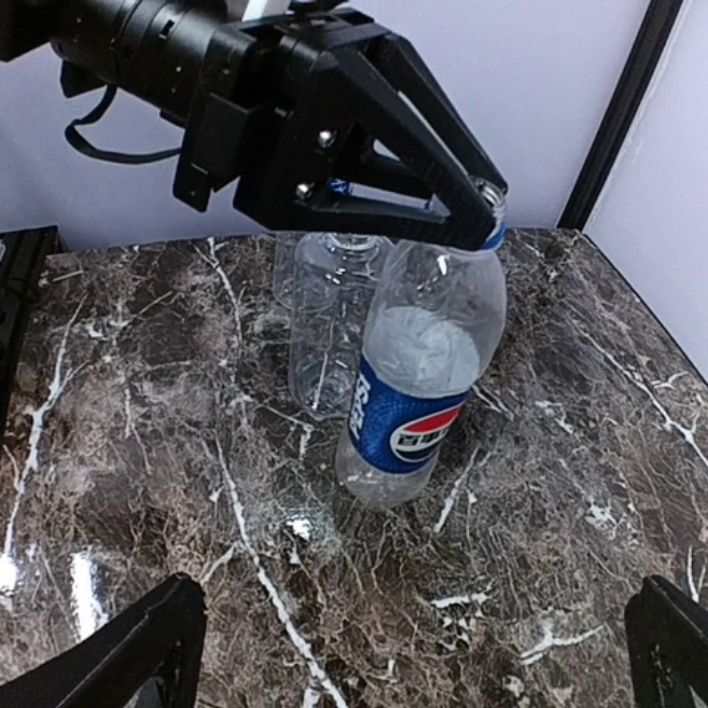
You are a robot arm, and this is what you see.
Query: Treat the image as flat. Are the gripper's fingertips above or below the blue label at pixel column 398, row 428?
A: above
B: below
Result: B
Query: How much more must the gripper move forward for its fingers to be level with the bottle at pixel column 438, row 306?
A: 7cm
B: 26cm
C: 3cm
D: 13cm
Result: D
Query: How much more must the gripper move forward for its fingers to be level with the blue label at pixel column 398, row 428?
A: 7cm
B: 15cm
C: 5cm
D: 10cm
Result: B
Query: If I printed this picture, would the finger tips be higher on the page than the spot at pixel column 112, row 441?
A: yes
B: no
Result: B
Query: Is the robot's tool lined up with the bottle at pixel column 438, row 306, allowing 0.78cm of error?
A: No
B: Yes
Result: A
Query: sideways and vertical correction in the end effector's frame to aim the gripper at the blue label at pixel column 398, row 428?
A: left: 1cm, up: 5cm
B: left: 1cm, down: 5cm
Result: B
